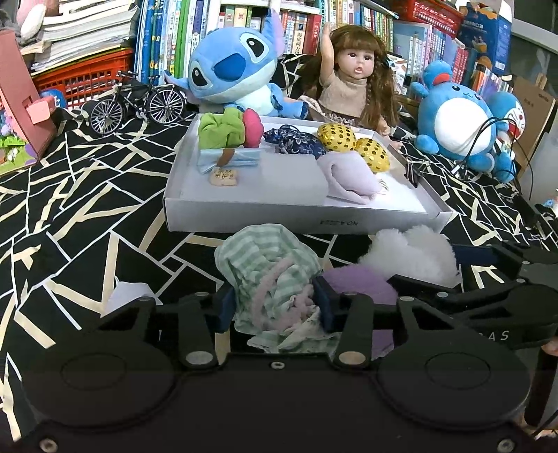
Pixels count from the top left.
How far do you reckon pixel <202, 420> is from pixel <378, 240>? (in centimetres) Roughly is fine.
19 centimeters.
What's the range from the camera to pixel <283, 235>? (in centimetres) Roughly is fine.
15 centimeters.
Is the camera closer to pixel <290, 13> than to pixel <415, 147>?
Yes.
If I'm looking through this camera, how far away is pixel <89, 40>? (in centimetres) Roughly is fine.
27 centimeters.
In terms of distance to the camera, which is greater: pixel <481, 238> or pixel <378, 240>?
Pixel <481, 238>.
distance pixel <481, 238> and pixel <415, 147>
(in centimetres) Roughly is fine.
29 centimeters.
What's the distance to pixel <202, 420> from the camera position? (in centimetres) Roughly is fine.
4 centimeters.
